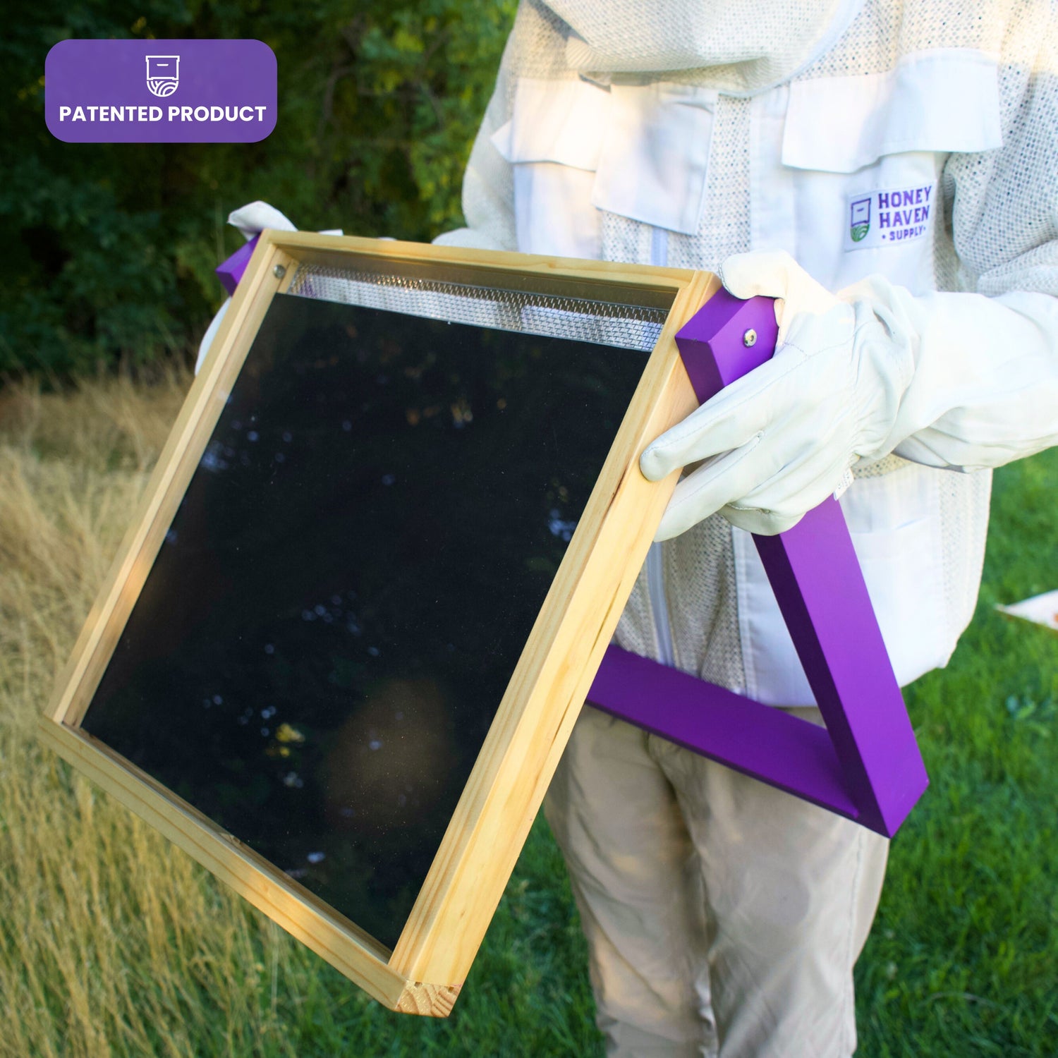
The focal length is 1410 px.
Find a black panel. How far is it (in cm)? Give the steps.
Location: (359, 586)
Edges: (242, 840), (475, 327)
Size in the image = √((475 - 242)² + (840 - 327)²) = 563 px
Actual size ≈ 38.0 cm
Distance = focal length · actual size / size in the image = 1410 · 38.0 / 563 = 95.2 cm
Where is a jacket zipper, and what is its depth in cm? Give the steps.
Location: (656, 548)
Edges: (656, 228), (662, 662)
Size in the image = √((662 - 656)² + (662 - 228)²) = 434 px
Actual size ≈ 36.2 cm
Distance = focal length · actual size / size in the image = 1410 · 36.2 / 434 = 117.6 cm
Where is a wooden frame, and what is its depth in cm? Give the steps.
Location: (537, 664)
Edges: (310, 945), (532, 257)
Size in the image = √((532 - 310)² + (945 - 257)²) = 723 px
Actual size ≈ 44.0 cm
Distance = focal length · actual size / size in the image = 1410 · 44.0 / 723 = 85.8 cm
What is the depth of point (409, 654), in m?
0.92
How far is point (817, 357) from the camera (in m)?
0.89
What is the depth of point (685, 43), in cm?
103.0
